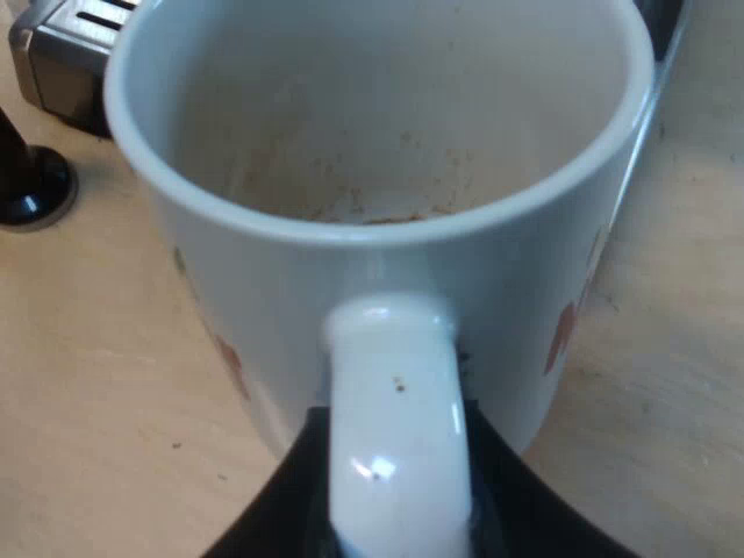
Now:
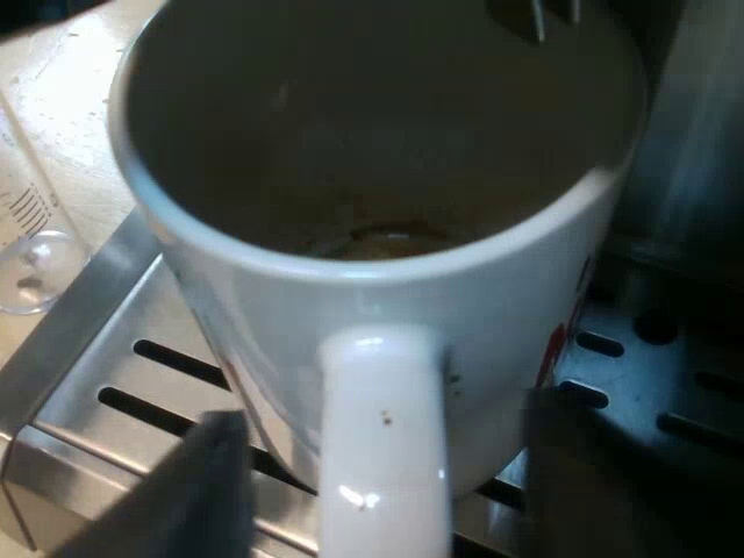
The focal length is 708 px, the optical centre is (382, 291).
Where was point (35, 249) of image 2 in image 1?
out of view
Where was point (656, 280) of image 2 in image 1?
out of view
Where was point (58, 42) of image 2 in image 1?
out of view
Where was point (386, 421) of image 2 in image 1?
moved
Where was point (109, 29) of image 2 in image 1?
out of view
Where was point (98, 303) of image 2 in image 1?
out of view
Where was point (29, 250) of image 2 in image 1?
out of view
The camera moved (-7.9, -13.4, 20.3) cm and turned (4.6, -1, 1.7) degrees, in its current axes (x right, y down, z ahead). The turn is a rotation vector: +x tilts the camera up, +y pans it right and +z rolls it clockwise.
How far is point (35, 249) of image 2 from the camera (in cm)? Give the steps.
Same point in image 1: out of view, so can't triangulate
Depth ≈ 26.6 cm
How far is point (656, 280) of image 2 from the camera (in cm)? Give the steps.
Same point in image 1: out of view, so can't triangulate
Depth ≈ 20.1 cm
